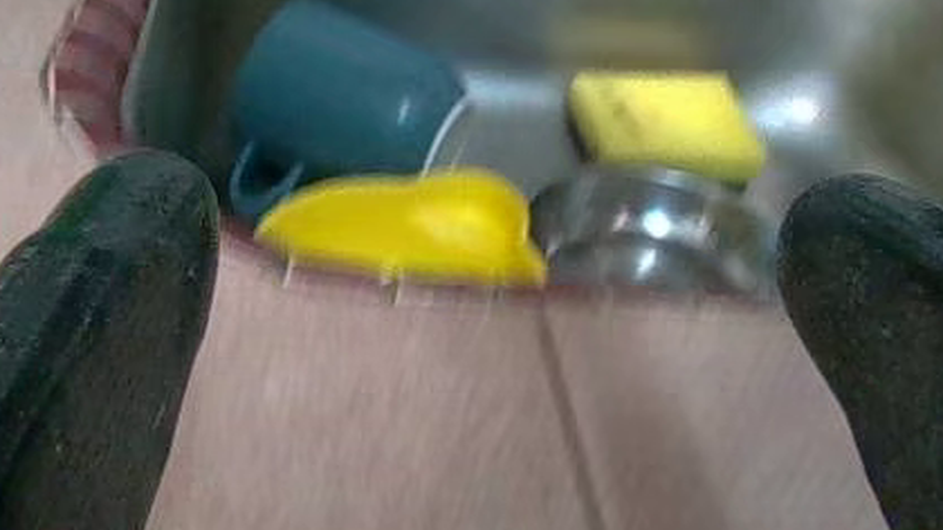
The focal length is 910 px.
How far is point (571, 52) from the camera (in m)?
0.520
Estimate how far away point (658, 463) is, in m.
0.143
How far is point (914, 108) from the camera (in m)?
0.492
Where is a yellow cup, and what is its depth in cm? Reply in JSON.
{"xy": [400, 225], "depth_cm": 34.9}
